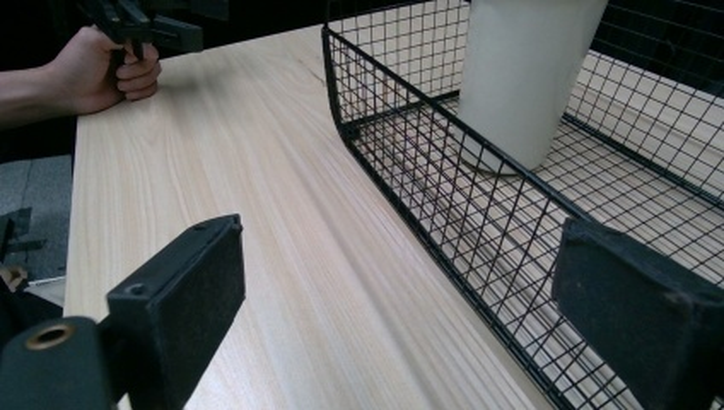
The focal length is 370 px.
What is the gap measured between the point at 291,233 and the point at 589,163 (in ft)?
0.828

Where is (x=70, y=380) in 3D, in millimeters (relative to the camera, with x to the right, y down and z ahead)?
(-39, 23, 49)

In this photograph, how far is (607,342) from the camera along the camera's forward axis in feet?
0.249

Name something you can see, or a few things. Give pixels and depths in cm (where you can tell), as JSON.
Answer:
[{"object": "basket wall", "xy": [427, 197]}, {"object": "tumbler", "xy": [525, 77], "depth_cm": 23.7}]

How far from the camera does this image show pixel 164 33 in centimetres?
33.9

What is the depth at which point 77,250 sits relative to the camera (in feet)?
0.877

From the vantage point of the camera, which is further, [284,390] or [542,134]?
[542,134]

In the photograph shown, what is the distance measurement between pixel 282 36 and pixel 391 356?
19.96 inches

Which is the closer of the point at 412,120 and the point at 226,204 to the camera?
the point at 226,204

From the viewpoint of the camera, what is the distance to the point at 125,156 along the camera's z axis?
0.349 meters

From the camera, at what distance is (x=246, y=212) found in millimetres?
288

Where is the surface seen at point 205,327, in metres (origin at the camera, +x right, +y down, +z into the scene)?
(-0.032, 0.025, 0.075)

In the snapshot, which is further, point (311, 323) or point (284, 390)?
point (311, 323)

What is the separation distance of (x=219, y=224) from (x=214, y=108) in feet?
1.199

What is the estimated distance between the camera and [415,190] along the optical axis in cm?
29.7

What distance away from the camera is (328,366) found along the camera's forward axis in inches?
7.88

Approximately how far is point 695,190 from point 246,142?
37.5 centimetres

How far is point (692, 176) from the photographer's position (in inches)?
11.47
